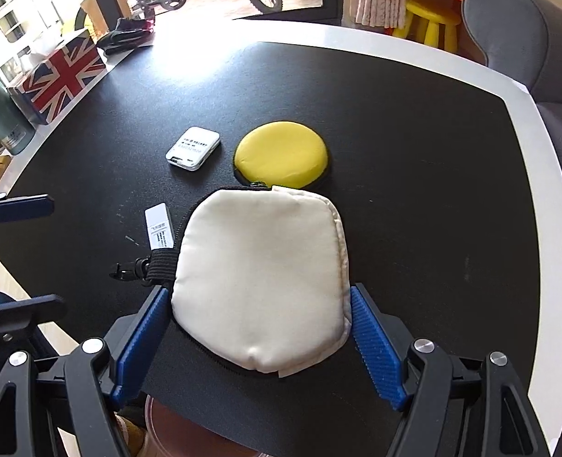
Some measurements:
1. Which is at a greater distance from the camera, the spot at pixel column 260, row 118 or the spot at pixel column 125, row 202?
the spot at pixel column 260, row 118
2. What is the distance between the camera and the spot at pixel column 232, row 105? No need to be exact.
29 cm
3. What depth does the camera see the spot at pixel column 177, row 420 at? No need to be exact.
41 cm
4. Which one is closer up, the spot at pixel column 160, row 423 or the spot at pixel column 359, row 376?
the spot at pixel column 359, row 376
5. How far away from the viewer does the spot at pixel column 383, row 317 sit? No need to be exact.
9 cm
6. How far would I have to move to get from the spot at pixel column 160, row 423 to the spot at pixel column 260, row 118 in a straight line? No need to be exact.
48 cm
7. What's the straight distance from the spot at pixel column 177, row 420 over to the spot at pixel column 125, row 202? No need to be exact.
42 cm
